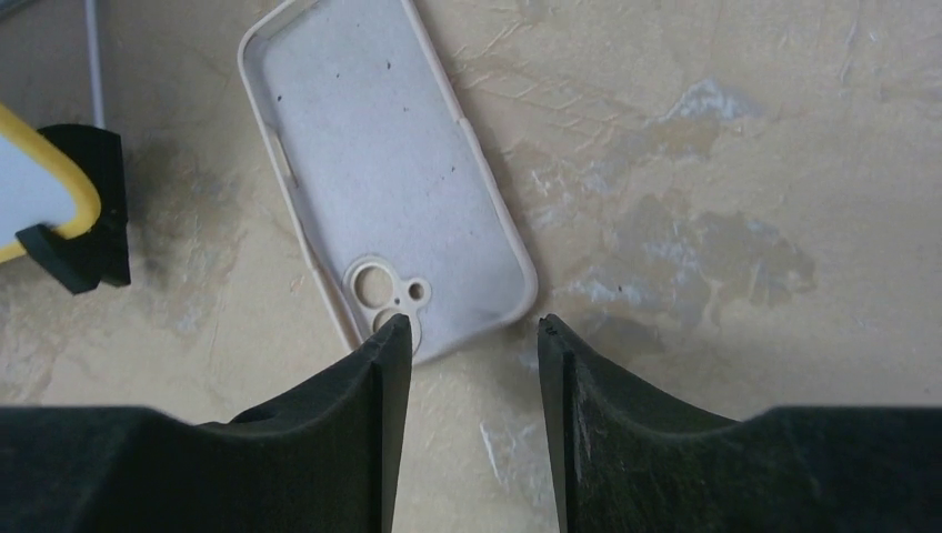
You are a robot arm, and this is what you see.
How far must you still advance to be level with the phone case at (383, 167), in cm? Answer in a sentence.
The forward offset of the phone case at (383, 167) from the gripper's fingertips along the gripper's pointing direction is 6.7 centimetres.
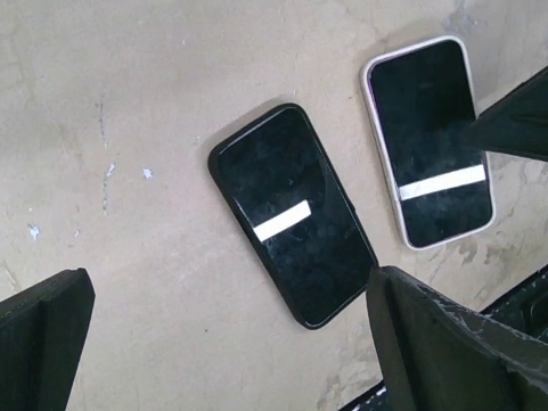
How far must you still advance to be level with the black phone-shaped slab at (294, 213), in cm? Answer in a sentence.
The forward offset of the black phone-shaped slab at (294, 213) from the gripper's fingertips along the gripper's pointing direction is 13.0 centimetres.
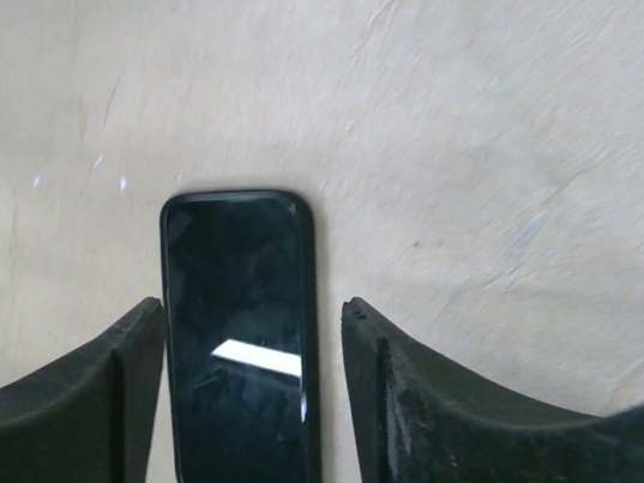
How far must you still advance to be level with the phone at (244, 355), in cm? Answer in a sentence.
The forward offset of the phone at (244, 355) from the gripper's fingertips along the gripper's pointing direction is 2.7 centimetres.
